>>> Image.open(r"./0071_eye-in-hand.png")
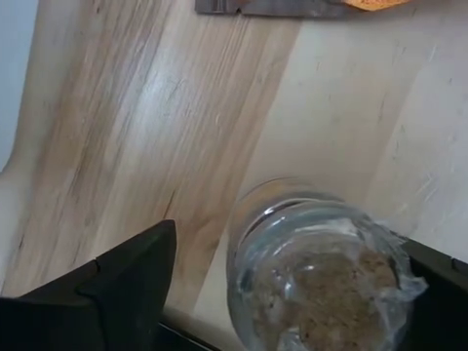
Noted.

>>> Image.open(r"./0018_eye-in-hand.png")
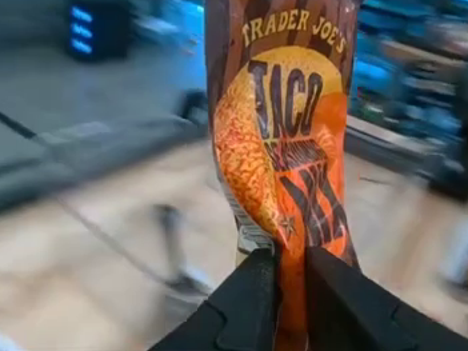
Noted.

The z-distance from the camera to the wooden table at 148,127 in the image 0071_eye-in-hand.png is 11.3 centimetres.
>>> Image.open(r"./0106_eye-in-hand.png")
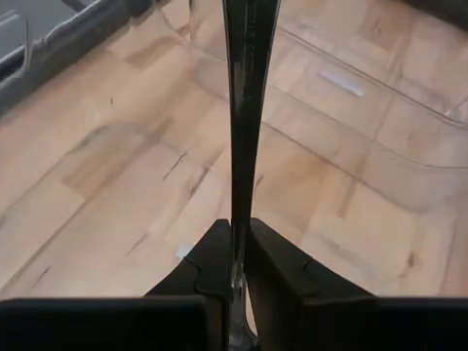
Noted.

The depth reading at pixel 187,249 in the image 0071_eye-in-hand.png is 11.7 centimetres.
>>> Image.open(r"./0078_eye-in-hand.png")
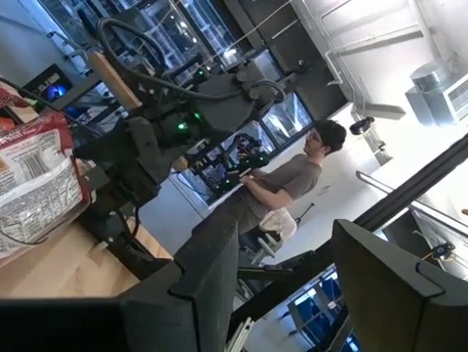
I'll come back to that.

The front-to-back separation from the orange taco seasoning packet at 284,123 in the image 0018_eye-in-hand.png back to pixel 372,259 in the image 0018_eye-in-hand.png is 37.6 centimetres.
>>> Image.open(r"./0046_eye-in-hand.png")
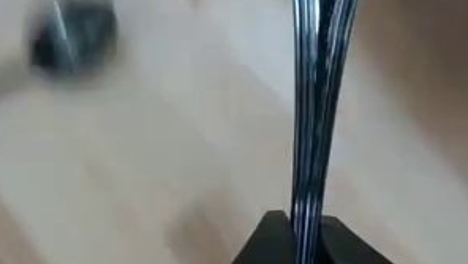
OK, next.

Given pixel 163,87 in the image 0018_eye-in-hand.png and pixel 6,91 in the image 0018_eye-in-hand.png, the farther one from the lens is pixel 163,87 in the image 0018_eye-in-hand.png.
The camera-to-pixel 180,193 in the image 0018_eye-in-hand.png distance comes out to 54.2 centimetres.
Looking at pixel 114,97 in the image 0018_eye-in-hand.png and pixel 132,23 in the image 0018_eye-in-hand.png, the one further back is pixel 132,23 in the image 0018_eye-in-hand.png.
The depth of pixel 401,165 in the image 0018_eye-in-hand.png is 72.1 centimetres.
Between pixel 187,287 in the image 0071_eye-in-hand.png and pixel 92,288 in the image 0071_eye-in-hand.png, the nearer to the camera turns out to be pixel 92,288 in the image 0071_eye-in-hand.png.
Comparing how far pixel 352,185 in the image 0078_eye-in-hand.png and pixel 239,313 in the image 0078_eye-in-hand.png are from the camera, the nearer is pixel 239,313 in the image 0078_eye-in-hand.png.
